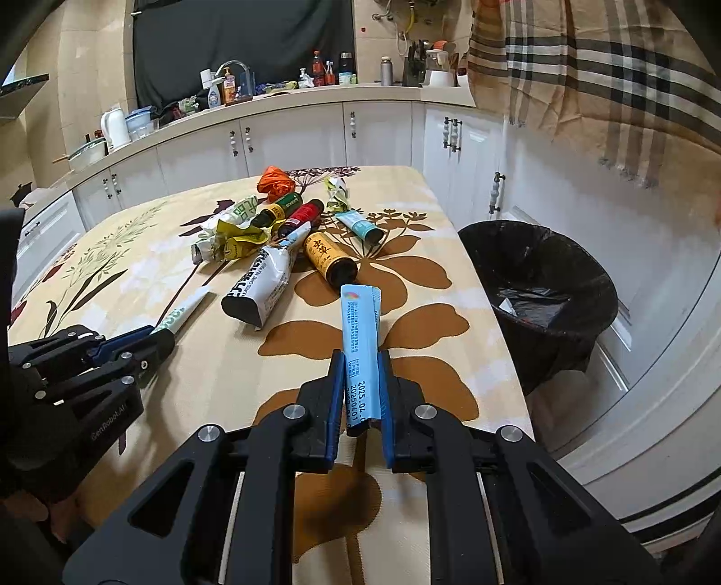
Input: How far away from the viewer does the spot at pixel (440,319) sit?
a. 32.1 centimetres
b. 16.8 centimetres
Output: b.
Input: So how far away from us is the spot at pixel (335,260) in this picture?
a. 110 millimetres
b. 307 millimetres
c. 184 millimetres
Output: c.
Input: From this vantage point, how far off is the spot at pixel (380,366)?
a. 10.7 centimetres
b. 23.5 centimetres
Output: a.
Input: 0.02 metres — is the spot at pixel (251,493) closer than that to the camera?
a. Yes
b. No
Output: b.
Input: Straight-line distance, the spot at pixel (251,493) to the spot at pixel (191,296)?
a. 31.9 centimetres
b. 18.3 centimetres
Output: b.
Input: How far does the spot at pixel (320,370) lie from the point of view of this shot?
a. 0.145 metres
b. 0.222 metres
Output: a.
